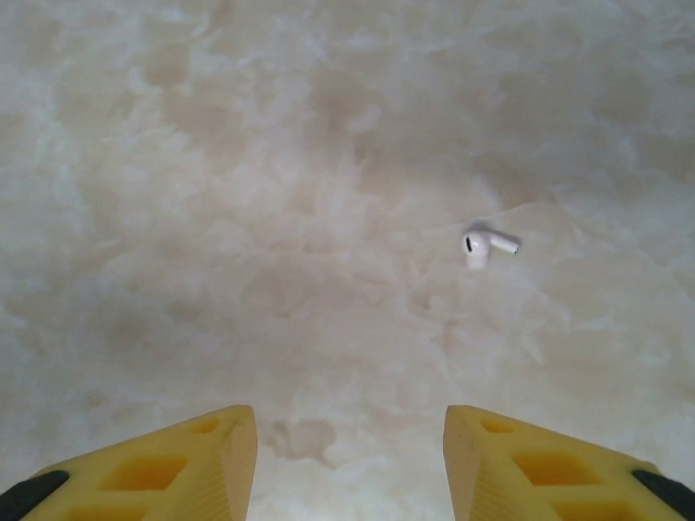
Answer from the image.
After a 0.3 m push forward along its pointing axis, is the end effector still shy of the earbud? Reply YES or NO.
NO
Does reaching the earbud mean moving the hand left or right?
Right
